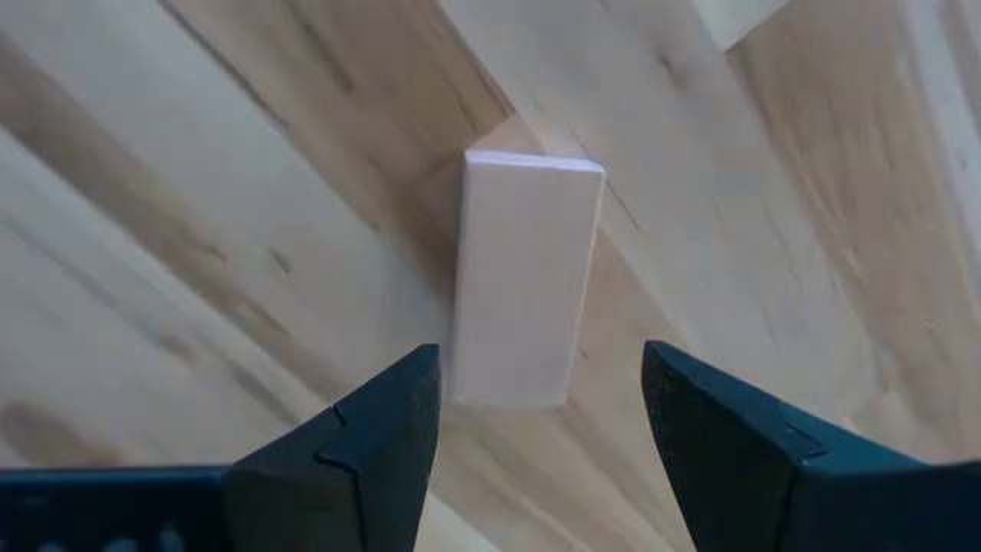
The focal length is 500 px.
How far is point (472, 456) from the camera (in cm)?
15.2
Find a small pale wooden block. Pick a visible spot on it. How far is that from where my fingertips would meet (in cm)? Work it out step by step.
Where the fingertips would meet: at (546, 362), depth ~ 10.9 cm
Small pale wooden block: at (529, 215), depth ~ 11.2 cm
Forward = object depth - fingertip depth = 11.2 - 10.9 = 0.3 cm
Right of the fingertips ~ -0.4 cm
Down from the fingertips ~ -3.2 cm
Total distance = sqrt(forward**2 + right**2 + down**2) = sqrt(0.3**2 + (-0.4)**2 + (-3.2)**2) = 3.2 cm
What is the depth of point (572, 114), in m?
0.117
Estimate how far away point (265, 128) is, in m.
0.112
